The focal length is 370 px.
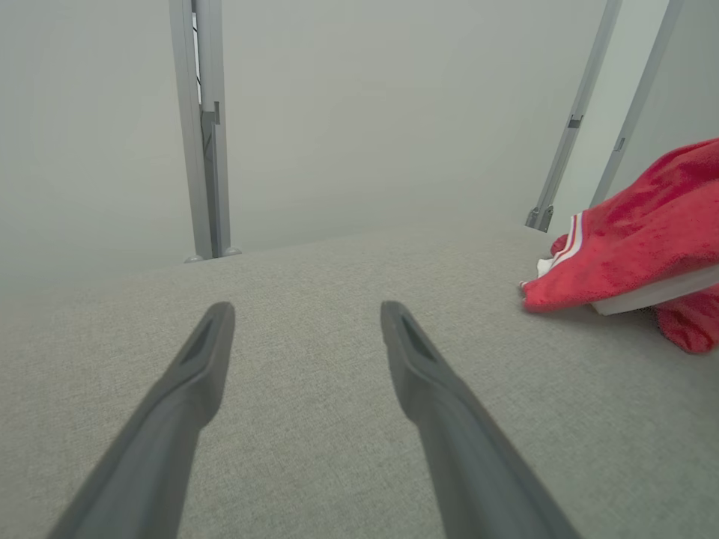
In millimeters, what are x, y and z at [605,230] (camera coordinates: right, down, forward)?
(235, -36, 379)

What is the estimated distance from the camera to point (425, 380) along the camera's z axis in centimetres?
7.7

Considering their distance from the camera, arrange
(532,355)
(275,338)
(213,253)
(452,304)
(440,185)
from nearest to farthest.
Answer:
(275,338)
(532,355)
(452,304)
(213,253)
(440,185)

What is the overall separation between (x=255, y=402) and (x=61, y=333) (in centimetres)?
16.1

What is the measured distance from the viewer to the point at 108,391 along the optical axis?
0.645 feet

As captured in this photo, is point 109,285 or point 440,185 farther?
point 440,185

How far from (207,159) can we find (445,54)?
1.721 ft

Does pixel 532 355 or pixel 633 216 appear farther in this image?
pixel 633 216

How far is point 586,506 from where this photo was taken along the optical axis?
18.6cm

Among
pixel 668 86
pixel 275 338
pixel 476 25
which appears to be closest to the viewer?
pixel 275 338

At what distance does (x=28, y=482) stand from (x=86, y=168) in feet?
1.651

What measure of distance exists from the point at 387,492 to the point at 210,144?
59.6 cm

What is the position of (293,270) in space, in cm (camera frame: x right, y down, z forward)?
(-6.6, 0.1, 36.5)

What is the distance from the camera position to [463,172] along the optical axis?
96.3 centimetres

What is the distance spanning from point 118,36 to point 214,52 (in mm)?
134

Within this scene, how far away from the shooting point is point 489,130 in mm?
946

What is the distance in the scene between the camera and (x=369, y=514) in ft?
0.534

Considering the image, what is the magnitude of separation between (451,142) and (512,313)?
0.657 meters

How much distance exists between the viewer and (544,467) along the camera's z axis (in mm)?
201

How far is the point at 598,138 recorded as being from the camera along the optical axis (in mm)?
1131

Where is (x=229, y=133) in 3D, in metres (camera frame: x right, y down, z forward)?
(-0.219, -0.230, 0.609)

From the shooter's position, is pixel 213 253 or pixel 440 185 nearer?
pixel 213 253

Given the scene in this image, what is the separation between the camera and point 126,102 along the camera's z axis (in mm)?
501
